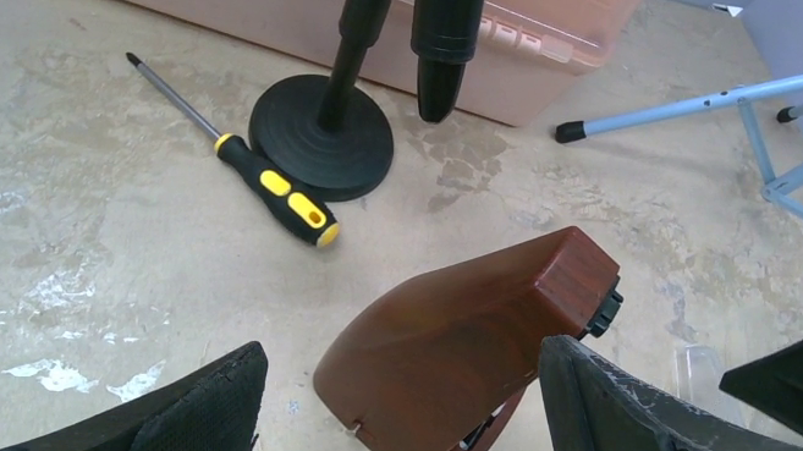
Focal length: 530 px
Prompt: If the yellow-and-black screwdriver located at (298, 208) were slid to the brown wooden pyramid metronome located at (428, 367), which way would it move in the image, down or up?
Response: down

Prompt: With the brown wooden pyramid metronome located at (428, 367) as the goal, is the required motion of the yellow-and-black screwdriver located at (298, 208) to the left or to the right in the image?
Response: right

